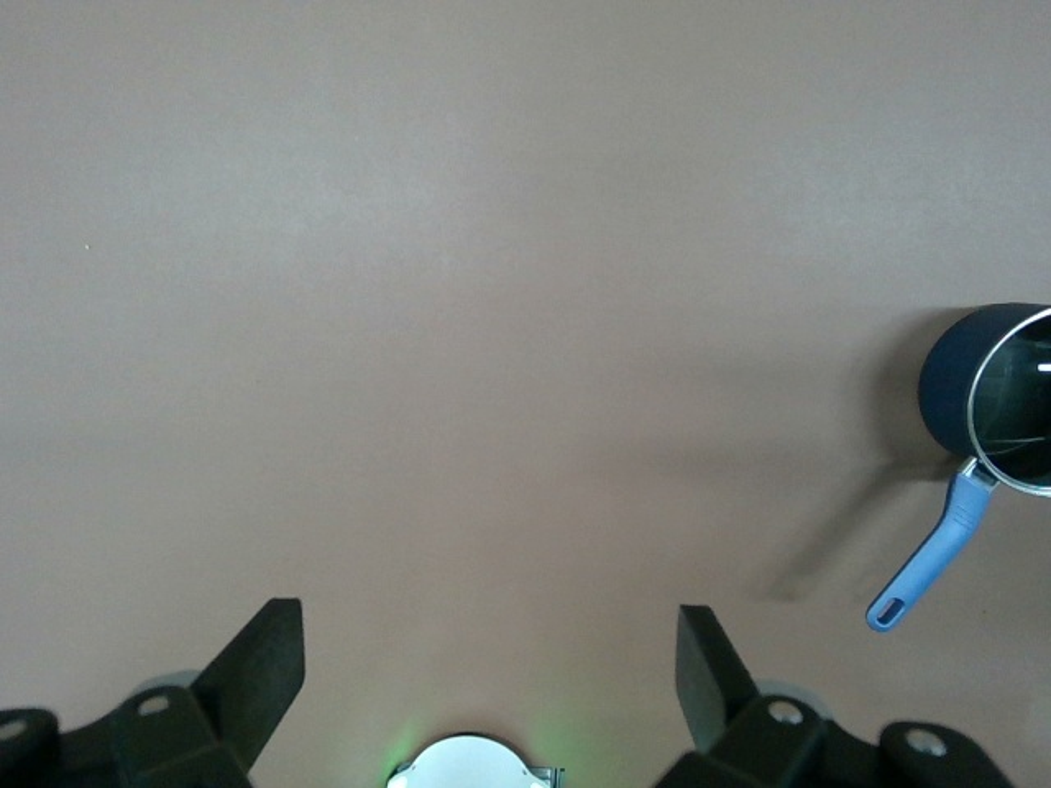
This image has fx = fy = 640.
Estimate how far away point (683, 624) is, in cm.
14.5
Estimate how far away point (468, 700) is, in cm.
70.9
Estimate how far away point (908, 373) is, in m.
0.627
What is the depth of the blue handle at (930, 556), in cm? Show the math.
Physical size ≈ 17.1 cm
Endpoints: (882, 631), (985, 473)
Apparent size = √((985 − 882)² + (631 − 473)²) = 189 px
Depth = focal length × physical size ÷ apparent size = 640 × 17.1 ÷ 189 = 57.9 cm
